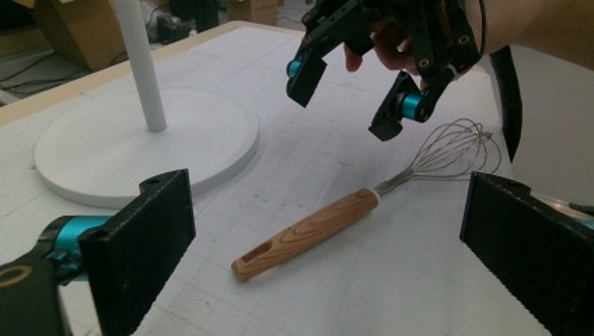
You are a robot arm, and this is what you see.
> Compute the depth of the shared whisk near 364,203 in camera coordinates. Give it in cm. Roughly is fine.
23
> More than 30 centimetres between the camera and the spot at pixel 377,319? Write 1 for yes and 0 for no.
0
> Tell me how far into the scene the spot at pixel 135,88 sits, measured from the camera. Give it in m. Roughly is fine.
0.41
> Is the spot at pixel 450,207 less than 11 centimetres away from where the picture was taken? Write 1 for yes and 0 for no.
0
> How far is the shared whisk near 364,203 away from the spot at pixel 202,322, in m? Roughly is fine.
0.14
